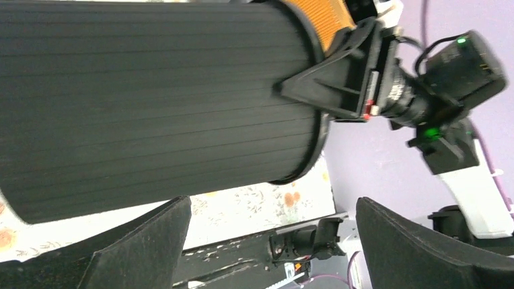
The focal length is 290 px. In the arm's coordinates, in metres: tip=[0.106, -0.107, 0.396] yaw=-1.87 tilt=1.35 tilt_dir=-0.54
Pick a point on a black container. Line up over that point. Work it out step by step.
Black container: pixel (142, 117)
Going straight down, the gripper lands at: (68, 247)
Offset right in the image: about -0.035 m, ignoring height (the point only appears right of the landing spot because of the viewpoint)
Offset up in the image: about 0.076 m
Image right, in the arm's axes = (cos(yaw), sin(yaw)) = (cos(-1.87), sin(-1.87)) = (-0.295, -0.956)
Image up, in the arm's axes = (-sin(yaw), cos(yaw)) = (0.956, -0.295)
Move = offset right * image right + offset up * image up = -0.035 * (-0.295, -0.956) + 0.076 * (0.956, -0.295) = (0.083, 0.011) m
Goal = tip + move = (0.106, -0.107) + (0.083, 0.011) = (0.189, -0.096) m
Length of the move = sqrt(0.083^2 + 0.011^2) = 0.084 m
Already lined up (within 0.02 m)? 0.084 >= 0.02, so no
